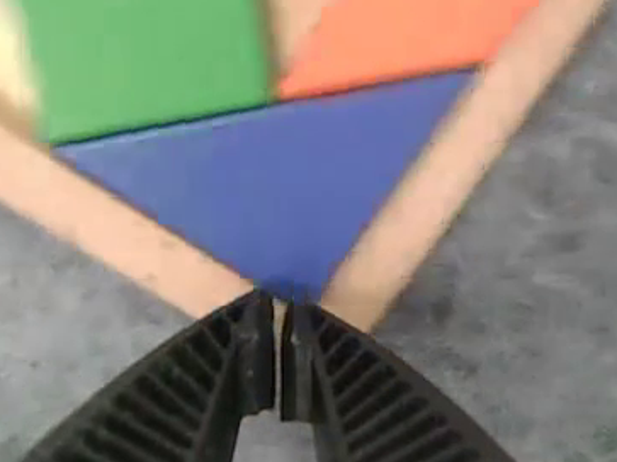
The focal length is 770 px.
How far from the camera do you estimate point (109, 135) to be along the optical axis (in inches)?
4.74

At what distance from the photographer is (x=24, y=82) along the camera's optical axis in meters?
0.12

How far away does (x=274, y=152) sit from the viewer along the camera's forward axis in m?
0.12

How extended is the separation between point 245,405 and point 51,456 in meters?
0.03

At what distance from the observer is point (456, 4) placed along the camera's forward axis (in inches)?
4.69

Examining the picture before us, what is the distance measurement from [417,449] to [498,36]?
0.07 m

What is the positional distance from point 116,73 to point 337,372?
5.6 cm

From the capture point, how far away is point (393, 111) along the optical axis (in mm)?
122

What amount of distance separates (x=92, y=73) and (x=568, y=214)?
8.5cm

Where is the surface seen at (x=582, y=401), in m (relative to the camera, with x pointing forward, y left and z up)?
(0.146, -0.051, -0.032)

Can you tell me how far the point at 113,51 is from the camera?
0.385ft

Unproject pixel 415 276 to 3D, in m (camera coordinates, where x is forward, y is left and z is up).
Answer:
(0.138, -0.019, -0.008)

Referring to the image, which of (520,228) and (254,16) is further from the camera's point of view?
(520,228)

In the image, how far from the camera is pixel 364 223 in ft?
0.41

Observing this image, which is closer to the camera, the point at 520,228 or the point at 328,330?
the point at 328,330

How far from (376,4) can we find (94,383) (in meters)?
0.08

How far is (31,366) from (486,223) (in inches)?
3.25

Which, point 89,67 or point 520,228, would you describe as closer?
point 89,67

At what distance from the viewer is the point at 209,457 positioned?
98 mm

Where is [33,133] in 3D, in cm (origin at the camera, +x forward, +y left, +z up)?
(12.1, 4.3, 1.5)

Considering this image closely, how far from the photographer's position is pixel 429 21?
119 mm
